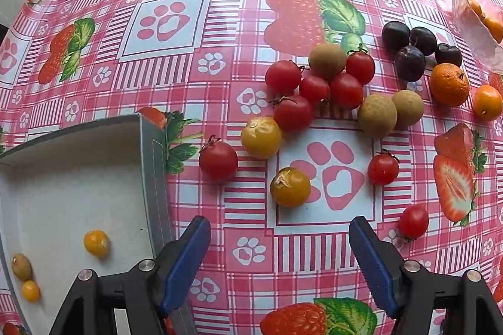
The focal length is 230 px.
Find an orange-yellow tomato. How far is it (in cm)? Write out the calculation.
Location: (290, 187)
Edge pixels: (273, 178), (307, 199)
Size in pixels = √((307 − 273)² + (199 − 178)²) = 40 px
Real size ≈ 2.2 cm
Depth = focal length × real size / size in pixels = 230 × 2.2 / 40 = 12.7 cm
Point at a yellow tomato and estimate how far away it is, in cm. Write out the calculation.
Location: (261, 137)
Edge pixels: (249, 121), (275, 154)
Size in pixels = √((275 − 249)² + (154 − 121)²) = 42 px
Real size ≈ 2.4 cm
Depth = focal length × real size / size in pixels = 230 × 2.4 / 42 = 13.1 cm
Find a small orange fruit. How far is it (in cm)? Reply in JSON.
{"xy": [96, 242], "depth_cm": 10.7}
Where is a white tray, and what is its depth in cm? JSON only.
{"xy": [148, 142], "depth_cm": 10.9}
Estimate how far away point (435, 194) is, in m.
0.15
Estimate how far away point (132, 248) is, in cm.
12.4
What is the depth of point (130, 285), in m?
0.06
